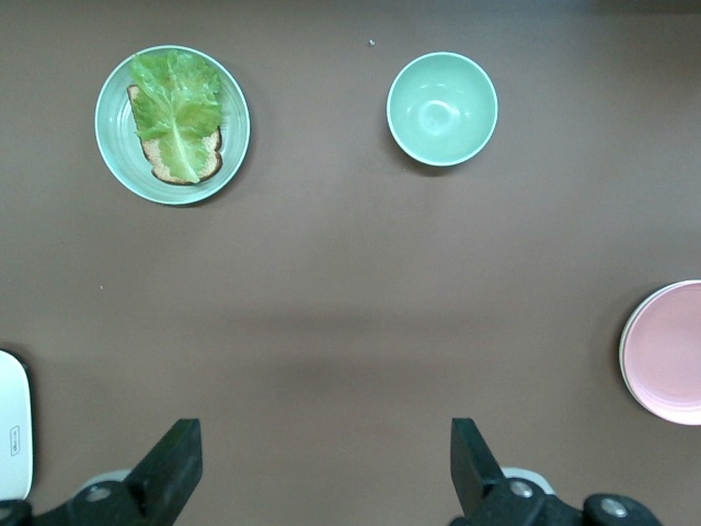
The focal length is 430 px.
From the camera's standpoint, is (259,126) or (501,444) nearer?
(259,126)

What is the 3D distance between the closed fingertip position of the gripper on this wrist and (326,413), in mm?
457

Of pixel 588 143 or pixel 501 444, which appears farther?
pixel 501 444

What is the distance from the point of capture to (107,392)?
598 millimetres

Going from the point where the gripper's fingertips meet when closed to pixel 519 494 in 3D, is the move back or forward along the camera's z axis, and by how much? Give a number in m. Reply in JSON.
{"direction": "back", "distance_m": 0.063}

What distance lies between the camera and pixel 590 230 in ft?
1.883

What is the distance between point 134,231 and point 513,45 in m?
0.564

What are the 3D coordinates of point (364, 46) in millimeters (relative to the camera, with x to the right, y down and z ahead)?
(13, -289, 552)

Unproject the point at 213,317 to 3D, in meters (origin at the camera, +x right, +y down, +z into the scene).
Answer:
(-0.195, 0.068, 0.586)

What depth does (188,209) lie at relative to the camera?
0.573m

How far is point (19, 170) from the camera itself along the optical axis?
568 mm

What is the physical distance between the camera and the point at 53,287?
58.3 cm

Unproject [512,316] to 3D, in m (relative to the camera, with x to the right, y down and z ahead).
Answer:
(0.218, 0.067, 0.585)

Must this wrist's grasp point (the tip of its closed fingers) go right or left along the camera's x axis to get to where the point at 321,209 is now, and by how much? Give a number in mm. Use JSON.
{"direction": "left", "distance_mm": 33}

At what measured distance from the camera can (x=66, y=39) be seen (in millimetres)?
552

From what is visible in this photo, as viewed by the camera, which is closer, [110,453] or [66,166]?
[66,166]

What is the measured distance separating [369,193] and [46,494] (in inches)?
24.99

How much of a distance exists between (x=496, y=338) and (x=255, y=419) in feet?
1.170

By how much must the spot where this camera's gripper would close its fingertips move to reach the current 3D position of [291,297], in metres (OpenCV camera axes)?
(-0.075, -0.021, 0.418)

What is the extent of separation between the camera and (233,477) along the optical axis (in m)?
0.607

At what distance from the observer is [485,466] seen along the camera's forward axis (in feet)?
0.382

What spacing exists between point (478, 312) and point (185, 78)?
491 millimetres

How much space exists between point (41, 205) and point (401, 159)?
0.493 m

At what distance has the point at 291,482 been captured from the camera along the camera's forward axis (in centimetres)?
60.7

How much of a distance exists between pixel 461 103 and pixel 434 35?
0.096 m
